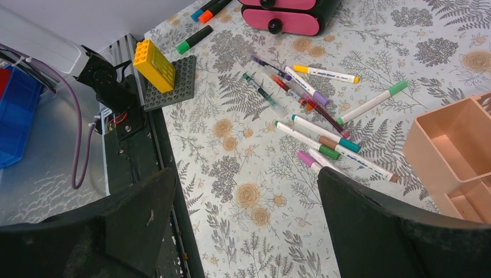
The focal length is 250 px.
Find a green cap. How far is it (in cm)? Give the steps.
Position in the image: (401, 85)
Opposite edges: (389, 92), (407, 82)
Span in the image = sqrt((407 - 389)^2 + (92 - 82)^2) = 21 px
Real span ≈ 3.1 cm
Distance = focal length * real span / span in the image = 250 * 3.1 / 21 = 36.9 cm
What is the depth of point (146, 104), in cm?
58.5
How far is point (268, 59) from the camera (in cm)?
52.9
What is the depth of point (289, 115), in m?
0.451
